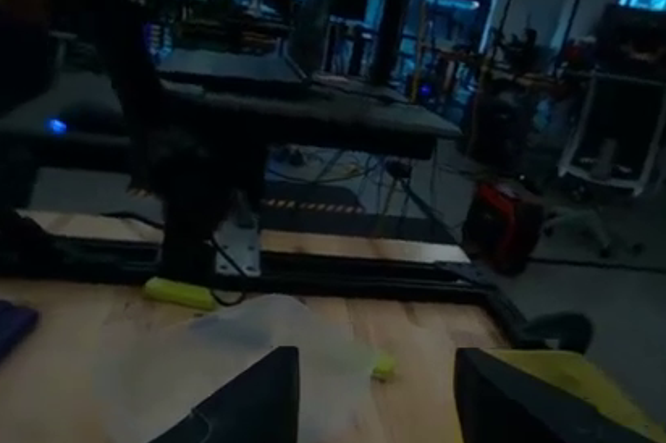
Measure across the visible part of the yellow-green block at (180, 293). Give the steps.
Real span ≈ 7.6 cm
Opposite edges: (144, 285), (213, 301)
Span in the image = sqrt((213 - 144)^2 + (301 - 285)^2) = 71 px
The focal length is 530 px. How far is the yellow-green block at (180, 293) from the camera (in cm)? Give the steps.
Depth = focal length * real span / span in the image = 530 * 7.6 / 71 = 56.7 cm
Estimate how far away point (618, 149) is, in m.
3.27
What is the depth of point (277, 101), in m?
0.89
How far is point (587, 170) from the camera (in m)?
3.38
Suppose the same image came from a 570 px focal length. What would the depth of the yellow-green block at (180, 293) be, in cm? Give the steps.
Depth = focal length * real span / span in the image = 570 * 7.6 / 71 = 61.0 cm
